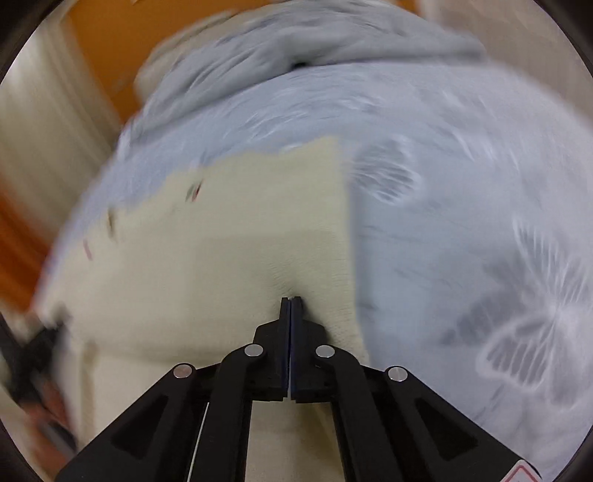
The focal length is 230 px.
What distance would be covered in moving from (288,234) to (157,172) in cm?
38.2

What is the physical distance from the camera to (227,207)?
19.7cm

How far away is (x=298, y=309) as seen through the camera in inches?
4.32

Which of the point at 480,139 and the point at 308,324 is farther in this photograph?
the point at 480,139

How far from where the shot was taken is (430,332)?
103 mm

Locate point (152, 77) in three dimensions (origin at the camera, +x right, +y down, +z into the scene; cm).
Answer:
(-94.9, -113.2, 95.5)

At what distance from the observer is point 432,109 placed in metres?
0.226

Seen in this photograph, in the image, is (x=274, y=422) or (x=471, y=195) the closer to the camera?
(x=274, y=422)

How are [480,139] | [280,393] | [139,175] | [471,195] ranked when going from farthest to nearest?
[139,175] → [480,139] → [471,195] → [280,393]

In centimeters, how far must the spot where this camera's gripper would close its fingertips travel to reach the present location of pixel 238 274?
5.3

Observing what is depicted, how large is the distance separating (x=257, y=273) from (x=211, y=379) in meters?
0.087

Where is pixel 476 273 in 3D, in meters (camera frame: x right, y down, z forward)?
(0.109, 0.014, 0.109)

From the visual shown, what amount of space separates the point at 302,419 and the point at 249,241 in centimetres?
12.3

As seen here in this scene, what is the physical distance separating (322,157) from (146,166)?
0.484 m

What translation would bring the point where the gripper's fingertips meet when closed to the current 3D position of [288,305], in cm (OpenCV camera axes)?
(-0.6, -0.9, -1.6)

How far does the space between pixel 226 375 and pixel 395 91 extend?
41.7 centimetres

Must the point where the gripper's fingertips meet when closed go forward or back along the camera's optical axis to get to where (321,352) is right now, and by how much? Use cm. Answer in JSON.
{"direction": "back", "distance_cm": 5.1}

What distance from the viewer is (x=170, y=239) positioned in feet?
0.655

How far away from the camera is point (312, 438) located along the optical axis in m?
0.087

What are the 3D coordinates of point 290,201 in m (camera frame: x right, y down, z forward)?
(-0.006, -0.037, 0.176)

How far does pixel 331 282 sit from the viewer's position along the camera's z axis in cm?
13.2

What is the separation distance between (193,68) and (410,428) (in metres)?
1.127

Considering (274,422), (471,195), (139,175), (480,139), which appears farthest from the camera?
(139,175)

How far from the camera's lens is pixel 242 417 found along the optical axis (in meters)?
0.050

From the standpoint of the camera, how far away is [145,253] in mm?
204

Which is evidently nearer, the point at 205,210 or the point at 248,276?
the point at 248,276

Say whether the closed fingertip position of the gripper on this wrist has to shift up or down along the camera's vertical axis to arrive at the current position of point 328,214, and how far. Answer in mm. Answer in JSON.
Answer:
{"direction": "up", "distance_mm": 61}
